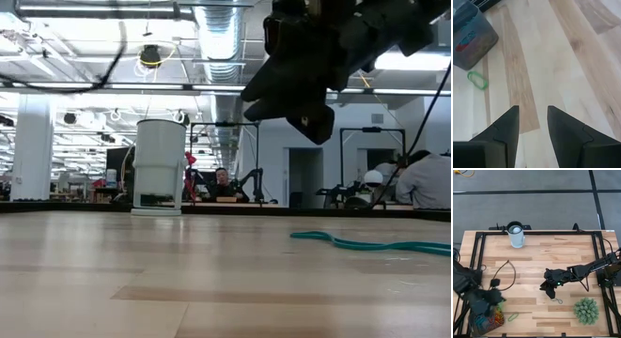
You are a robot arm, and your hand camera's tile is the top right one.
Laterally, the bin at (464, 37) lies away from the gripper tips by 5.0 inches left.
To line up on the bin at (464, 37), the camera view shows the gripper should go up.
The axial distance from the jaws to the bin at (464, 37) is 9.3 inches.
